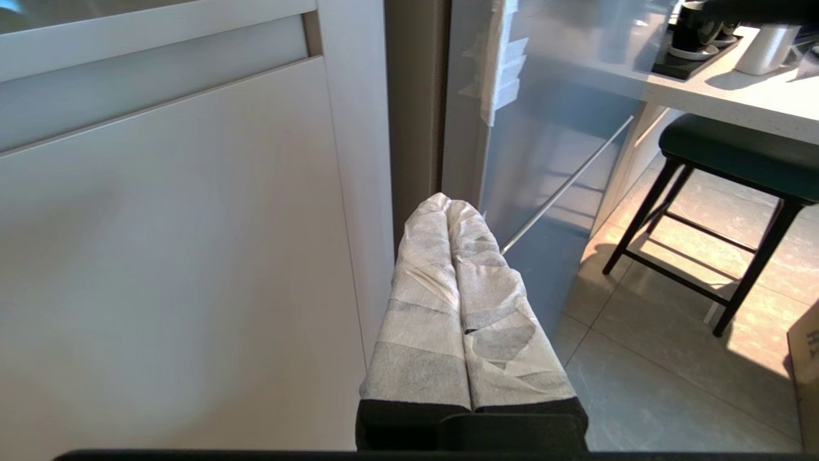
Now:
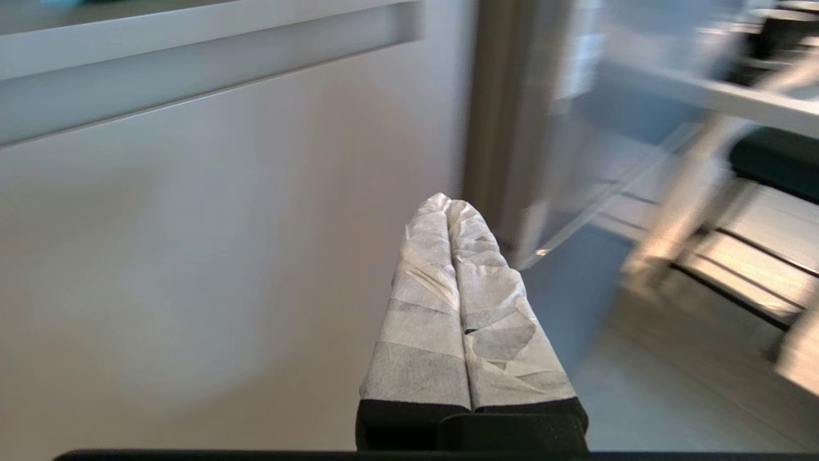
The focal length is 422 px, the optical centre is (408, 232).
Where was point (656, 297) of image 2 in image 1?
[607, 283]
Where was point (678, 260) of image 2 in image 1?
[625, 244]
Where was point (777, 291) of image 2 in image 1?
[716, 266]
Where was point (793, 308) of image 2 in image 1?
[731, 282]
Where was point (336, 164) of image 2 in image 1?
[253, 194]
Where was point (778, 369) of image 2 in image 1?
[723, 342]
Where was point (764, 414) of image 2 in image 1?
[713, 385]
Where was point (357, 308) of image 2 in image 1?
[298, 342]
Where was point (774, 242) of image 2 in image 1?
[709, 221]
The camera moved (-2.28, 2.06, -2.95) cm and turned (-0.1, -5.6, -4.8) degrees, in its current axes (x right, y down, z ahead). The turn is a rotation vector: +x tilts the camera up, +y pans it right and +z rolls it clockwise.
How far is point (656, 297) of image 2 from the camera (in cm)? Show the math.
Match in image 1: (607, 283)
Lens distortion: small
With the camera's turn undone = (607, 283) rotated by (0.1, 5.6, 4.8) degrees = (655, 304)
Shift in y = 304 - 297 = 7 px, too small to triangulate
Depth by eye ≈ 157.5 cm
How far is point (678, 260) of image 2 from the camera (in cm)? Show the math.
Match in image 1: (625, 244)
Lens distortion: small
With the camera's turn undone = (625, 244) rotated by (0.1, 5.6, 4.8) degrees = (678, 265)
Shift in y = 265 - 260 = 5 px, too small to triangulate
Depth by eye ≈ 150.7 cm
